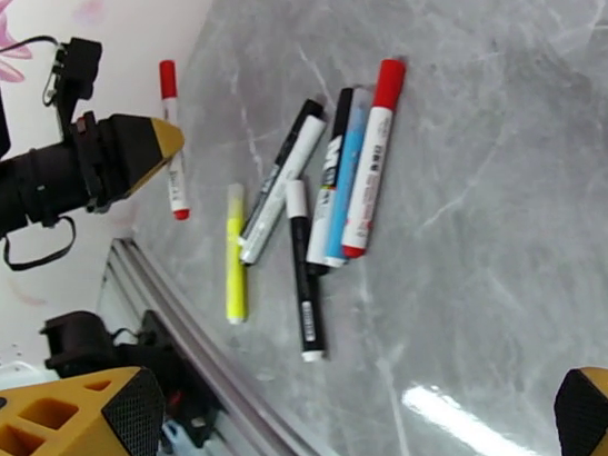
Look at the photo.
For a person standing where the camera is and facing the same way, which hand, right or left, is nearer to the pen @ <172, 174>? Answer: left
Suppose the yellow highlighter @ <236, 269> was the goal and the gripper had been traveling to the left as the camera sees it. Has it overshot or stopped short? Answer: stopped short
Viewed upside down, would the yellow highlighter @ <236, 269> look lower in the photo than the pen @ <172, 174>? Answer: no
